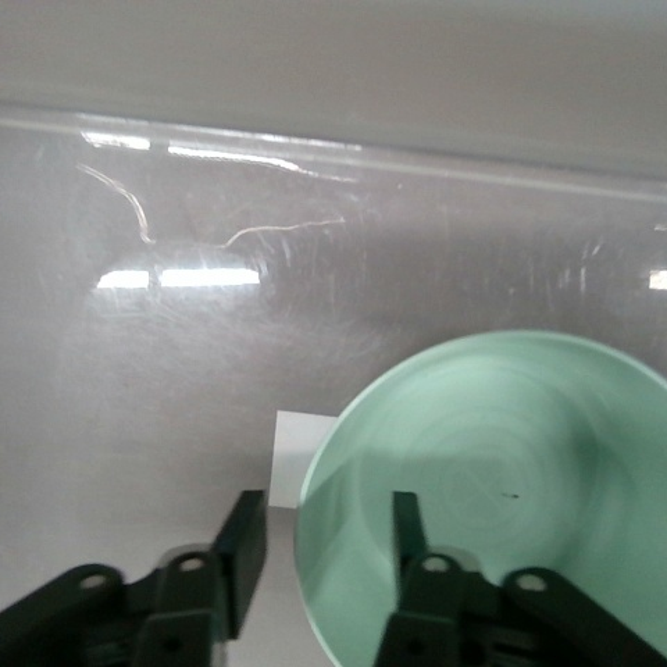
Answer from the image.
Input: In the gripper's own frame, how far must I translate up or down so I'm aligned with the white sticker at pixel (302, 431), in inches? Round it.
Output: It's 1 inch up.
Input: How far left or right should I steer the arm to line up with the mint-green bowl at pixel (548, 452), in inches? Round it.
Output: Around 3 inches to the right.
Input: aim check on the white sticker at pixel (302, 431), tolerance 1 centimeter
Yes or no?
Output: no
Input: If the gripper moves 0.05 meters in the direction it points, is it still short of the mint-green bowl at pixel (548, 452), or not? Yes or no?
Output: no
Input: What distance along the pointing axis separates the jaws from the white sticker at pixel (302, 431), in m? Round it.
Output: 0.03 meters along the approach axis.
